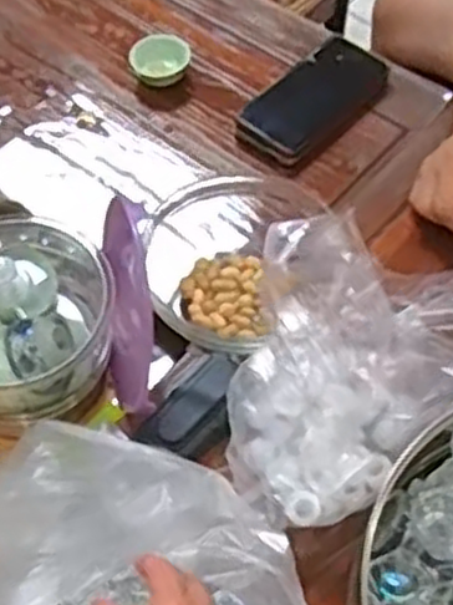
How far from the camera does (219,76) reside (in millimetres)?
941

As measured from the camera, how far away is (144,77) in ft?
3.073

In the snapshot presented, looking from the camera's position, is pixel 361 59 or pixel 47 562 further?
pixel 361 59

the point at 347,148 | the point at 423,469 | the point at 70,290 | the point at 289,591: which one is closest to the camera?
the point at 289,591

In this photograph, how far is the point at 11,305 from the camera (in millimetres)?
710

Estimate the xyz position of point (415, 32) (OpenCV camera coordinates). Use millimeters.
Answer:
(265, -381, 1337)

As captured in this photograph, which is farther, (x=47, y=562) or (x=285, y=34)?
(x=285, y=34)

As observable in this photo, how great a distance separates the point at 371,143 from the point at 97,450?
1.398 ft

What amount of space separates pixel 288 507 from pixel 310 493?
0.020m

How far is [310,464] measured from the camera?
681 millimetres

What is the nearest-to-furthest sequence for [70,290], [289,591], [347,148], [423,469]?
[289,591], [423,469], [70,290], [347,148]

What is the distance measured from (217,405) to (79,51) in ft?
1.471

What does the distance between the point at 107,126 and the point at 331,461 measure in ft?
1.394

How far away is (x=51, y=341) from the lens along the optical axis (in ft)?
2.326

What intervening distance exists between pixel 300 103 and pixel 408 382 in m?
0.330

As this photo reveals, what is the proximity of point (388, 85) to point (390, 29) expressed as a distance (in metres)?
0.454

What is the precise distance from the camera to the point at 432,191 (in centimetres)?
81.7

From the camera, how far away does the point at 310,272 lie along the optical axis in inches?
27.11

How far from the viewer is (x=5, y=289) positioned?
70.2 cm

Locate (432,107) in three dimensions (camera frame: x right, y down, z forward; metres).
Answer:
(0.200, -0.190, 0.923)

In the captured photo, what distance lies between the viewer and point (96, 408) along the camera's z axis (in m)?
0.771

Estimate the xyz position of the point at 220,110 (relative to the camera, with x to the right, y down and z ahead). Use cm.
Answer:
(-0.6, -19.1, 92.5)
